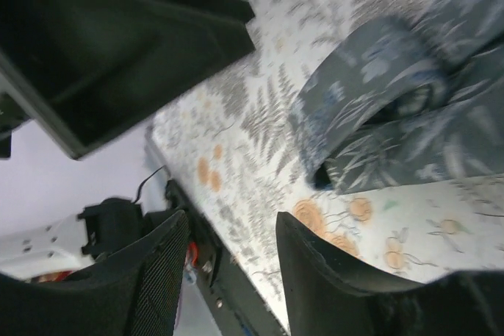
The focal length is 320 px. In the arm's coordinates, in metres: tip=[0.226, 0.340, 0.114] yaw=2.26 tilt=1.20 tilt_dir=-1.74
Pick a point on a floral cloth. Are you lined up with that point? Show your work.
Floral cloth: pixel (429, 229)
Spot straight below the gripper: (380, 199)
Error right in the image: about 0.032 m
Error up in the image: about -0.013 m
Image right, in the arm's axes = (cos(yaw), sin(yaw)) = (cos(2.26), sin(2.26)) = (-0.636, 0.772)
Image up, in the arm's axes = (-sin(yaw), cos(yaw)) = (-0.772, -0.636)
Move = error right * image right + error up * image up = 0.032 * (-0.636, 0.772) + (-0.013) * (-0.772, -0.636) = (-0.010, 0.033) m
Target = tip + move = (0.226, 0.340) + (-0.010, 0.033) = (0.216, 0.373) m
Length of the move = sqrt((-0.010)^2 + 0.033^2) = 0.034 m
Lined up (within 0.02 m)? 0.034 >= 0.02, so no
